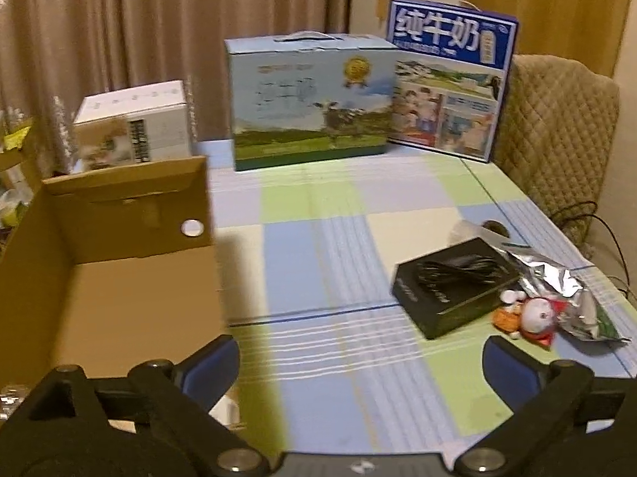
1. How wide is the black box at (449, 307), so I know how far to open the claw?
Somewhere near 3.4 inches.
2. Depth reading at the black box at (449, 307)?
Close to 16.1 inches.
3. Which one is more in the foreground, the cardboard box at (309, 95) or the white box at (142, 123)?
The white box, it seems.
